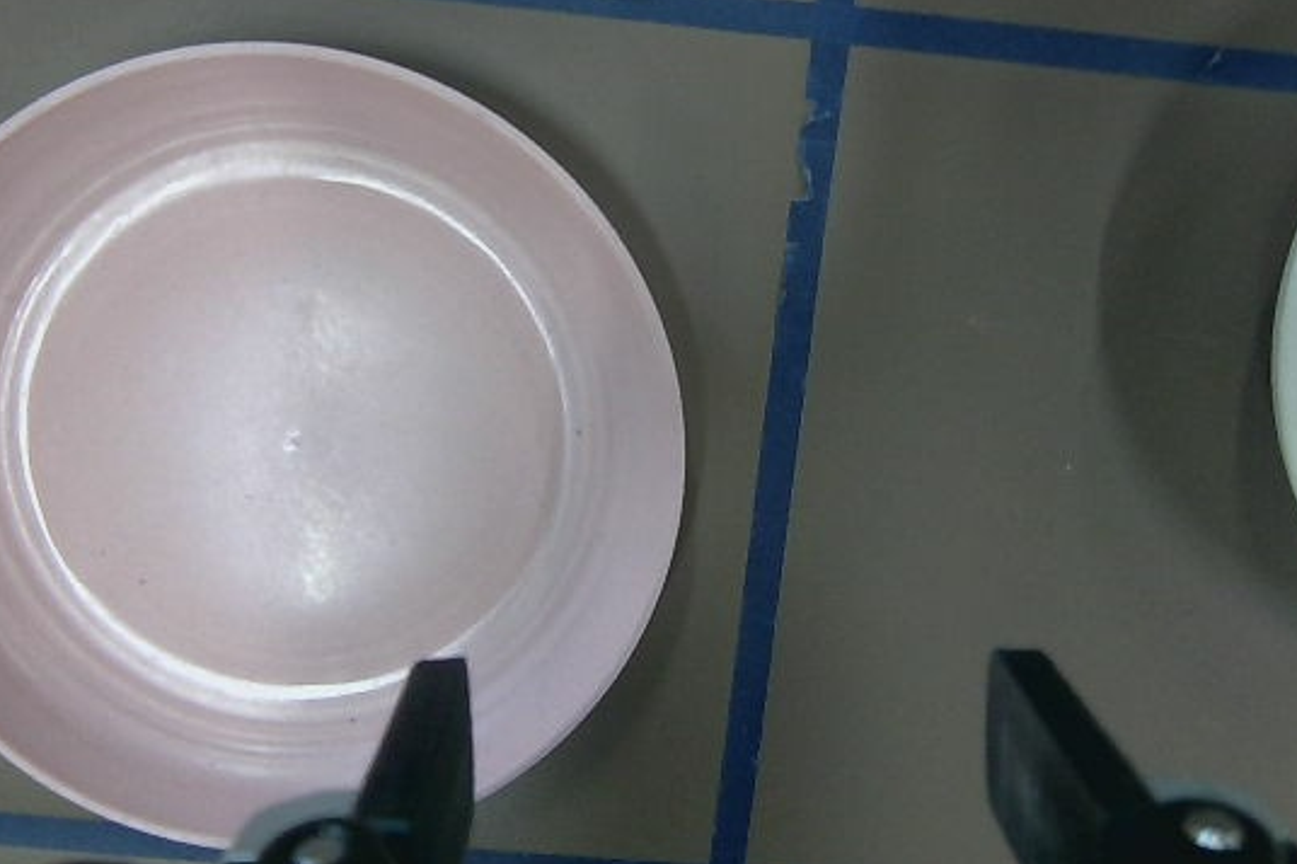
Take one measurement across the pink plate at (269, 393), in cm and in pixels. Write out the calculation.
Real span ~ 19.3 cm
Opposite edges: (191, 50), (331, 787)
Apparent span = sqrt((331 - 191)**2 + (787 - 50)**2) = 750 px
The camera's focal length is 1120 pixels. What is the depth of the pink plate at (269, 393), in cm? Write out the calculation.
Distance from the camera = focal length * real span / apparent span = 1120 * 19.3 / 750 = 28.8 cm
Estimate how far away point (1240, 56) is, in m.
0.295
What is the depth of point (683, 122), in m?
0.292
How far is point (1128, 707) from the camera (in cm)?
31.6
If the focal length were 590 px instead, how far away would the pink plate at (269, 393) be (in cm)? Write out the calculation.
Distance from the camera = focal length * real span / apparent span = 590 * 19.3 / 750 = 15.2 cm
